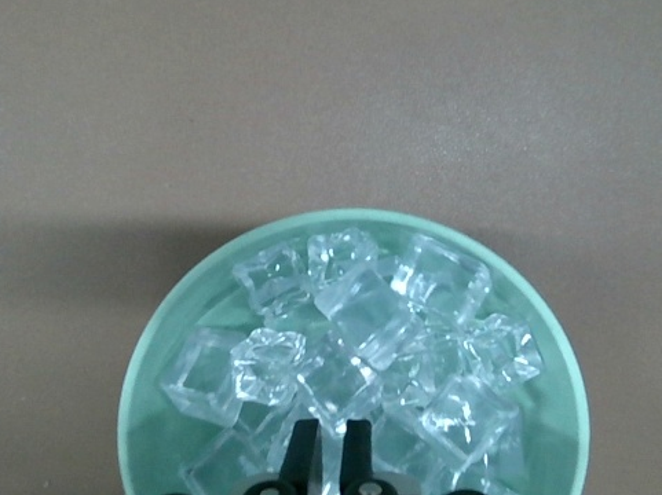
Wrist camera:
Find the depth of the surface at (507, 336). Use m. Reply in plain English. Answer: The camera is separated from the surface at (507, 336) by 0.162m.
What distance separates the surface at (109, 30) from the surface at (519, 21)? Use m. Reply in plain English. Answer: In the real scene, the surface at (109, 30) and the surface at (519, 21) are separated by 0.150m, point to point.
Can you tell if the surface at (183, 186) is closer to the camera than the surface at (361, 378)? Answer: no
